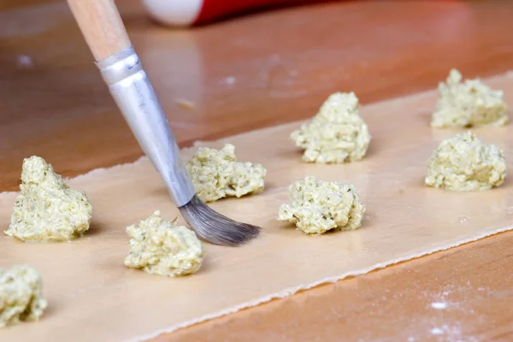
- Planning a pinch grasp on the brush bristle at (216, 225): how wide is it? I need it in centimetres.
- 0.8 cm
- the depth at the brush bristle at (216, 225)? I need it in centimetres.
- 35.2 cm
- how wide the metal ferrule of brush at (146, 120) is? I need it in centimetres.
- 0.9 cm
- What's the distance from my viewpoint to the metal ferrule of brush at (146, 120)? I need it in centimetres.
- 34.8 cm
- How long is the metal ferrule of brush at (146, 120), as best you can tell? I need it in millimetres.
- 43 mm
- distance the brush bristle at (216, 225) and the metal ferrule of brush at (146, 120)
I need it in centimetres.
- 3.3 cm
